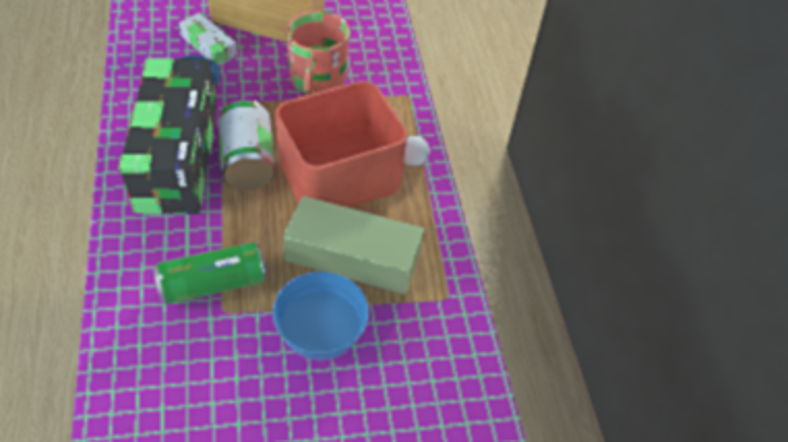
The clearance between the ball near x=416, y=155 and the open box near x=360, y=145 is 0.4 inches.
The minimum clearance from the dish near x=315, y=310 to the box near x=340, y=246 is 0.8 inches.
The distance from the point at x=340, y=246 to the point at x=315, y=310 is 3.4 inches.
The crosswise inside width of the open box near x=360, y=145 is 4.9 inches.
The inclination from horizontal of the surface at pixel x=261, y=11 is 90 degrees.
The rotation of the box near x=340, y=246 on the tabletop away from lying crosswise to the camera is 16 degrees.
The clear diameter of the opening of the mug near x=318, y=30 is 3.4 inches.
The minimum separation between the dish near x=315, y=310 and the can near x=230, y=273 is 1.2 inches.
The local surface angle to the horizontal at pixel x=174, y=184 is 90 degrees.
